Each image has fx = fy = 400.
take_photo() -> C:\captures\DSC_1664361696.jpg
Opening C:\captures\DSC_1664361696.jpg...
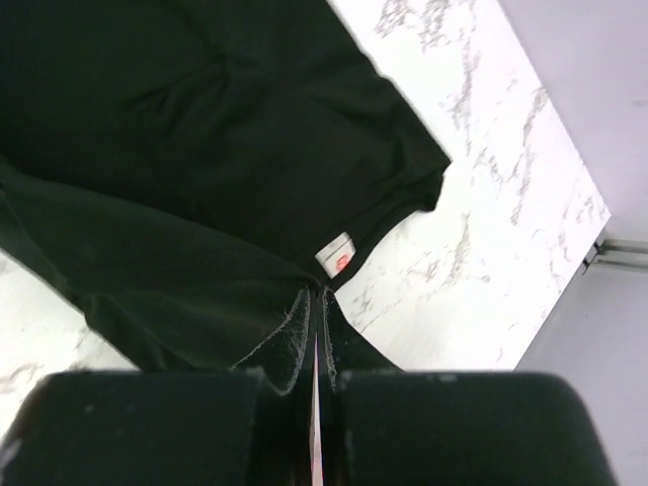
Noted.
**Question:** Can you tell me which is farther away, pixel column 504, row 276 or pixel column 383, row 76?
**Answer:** pixel column 504, row 276

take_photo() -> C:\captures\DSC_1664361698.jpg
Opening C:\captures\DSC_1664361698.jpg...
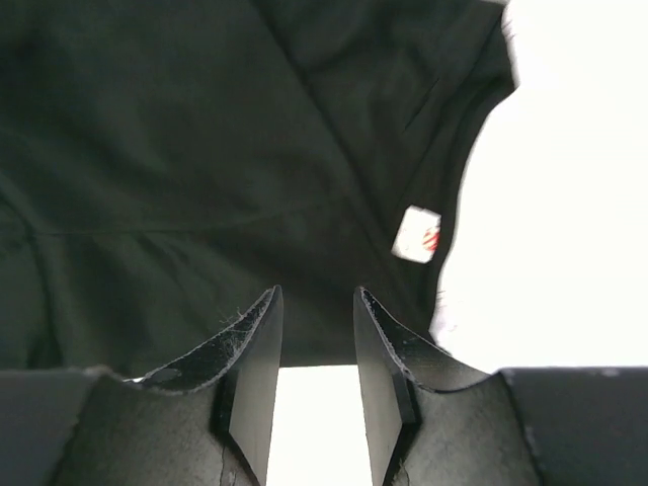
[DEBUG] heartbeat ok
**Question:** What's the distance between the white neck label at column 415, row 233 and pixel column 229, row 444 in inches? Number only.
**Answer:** 8.1

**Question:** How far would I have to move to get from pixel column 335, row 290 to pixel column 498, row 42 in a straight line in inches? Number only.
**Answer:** 7.1

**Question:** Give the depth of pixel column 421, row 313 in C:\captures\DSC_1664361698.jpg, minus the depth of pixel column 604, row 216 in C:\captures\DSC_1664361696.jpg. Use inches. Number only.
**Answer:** -9.0

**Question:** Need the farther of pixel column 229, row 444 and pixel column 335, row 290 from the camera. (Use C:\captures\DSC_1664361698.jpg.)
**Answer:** pixel column 335, row 290

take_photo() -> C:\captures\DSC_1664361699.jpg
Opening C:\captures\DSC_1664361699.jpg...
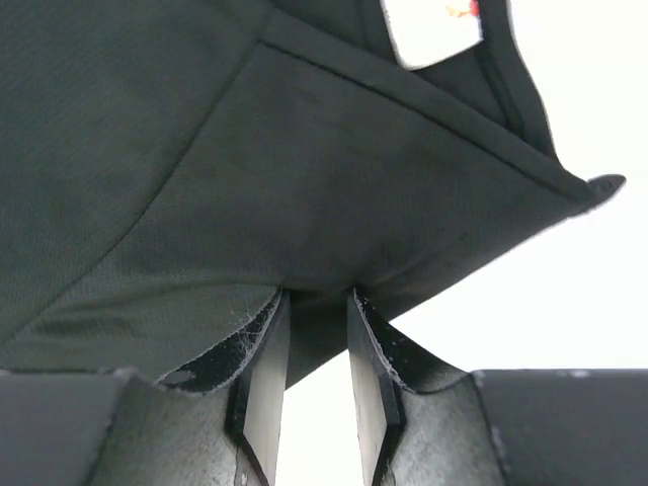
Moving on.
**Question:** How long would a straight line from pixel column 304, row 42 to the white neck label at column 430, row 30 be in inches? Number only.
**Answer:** 1.6

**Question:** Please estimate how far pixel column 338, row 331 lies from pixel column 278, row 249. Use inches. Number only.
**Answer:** 1.7

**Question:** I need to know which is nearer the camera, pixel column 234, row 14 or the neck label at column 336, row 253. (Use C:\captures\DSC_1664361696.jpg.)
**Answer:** pixel column 234, row 14

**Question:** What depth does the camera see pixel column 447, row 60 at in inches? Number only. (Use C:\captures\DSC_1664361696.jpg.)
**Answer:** 14.3

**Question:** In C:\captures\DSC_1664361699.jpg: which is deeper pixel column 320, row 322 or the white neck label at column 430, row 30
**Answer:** pixel column 320, row 322

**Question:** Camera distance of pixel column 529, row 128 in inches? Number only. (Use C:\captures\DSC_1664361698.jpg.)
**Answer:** 9.8

